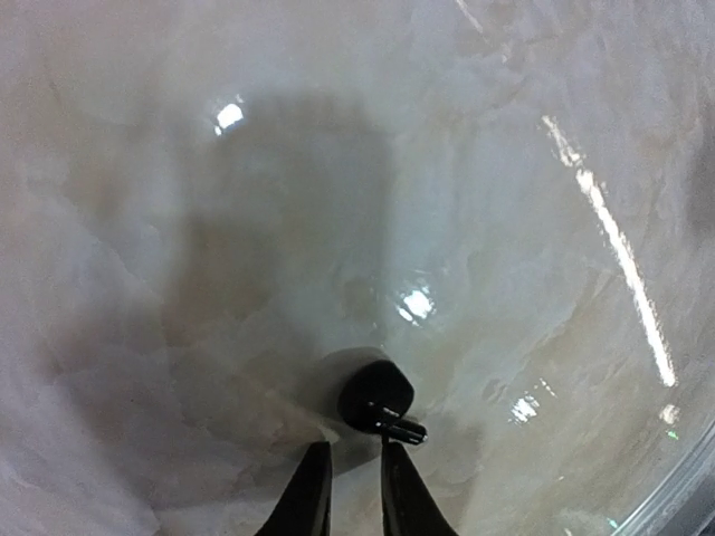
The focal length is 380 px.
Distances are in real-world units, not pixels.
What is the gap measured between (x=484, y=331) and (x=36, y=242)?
4.39 inches

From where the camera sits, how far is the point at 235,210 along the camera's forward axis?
74 mm

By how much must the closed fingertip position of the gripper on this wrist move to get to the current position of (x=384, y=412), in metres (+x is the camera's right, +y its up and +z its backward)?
(0.007, 0.018, 0.010)

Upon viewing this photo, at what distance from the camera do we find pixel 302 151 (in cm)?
7.3

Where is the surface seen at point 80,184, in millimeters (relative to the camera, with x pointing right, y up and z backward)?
(-57, 16, -64)

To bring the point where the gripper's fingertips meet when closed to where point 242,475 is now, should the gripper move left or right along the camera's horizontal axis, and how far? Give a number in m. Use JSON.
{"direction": "left", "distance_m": 0.031}

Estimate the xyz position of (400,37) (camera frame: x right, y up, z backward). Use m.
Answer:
(0.010, 0.048, -0.071)

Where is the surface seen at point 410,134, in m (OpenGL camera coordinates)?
(0.012, 0.027, -0.077)

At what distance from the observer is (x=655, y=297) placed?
0.112 meters

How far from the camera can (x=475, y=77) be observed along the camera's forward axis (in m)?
0.077

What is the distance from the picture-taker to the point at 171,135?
0.067m

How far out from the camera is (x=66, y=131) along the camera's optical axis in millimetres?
60

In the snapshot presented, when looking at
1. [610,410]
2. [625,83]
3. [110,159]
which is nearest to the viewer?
[110,159]

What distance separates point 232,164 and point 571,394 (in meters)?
0.126

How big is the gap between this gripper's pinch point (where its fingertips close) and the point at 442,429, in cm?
2.7

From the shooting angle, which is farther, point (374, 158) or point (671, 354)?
point (671, 354)

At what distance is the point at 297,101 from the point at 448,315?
6.0 cm

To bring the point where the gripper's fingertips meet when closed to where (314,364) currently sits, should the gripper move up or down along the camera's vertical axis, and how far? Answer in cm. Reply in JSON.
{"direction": "up", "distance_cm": 2.9}

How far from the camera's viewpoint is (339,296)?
83 millimetres

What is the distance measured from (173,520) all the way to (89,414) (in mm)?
45

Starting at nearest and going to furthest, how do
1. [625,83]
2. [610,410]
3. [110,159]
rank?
[110,159]
[625,83]
[610,410]

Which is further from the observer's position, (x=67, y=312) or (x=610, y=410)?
(x=610, y=410)

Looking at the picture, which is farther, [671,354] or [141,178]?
[671,354]

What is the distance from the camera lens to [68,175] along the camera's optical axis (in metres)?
0.063

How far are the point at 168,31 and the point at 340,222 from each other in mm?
55

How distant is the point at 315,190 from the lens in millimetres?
76

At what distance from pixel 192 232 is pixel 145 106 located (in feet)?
0.092
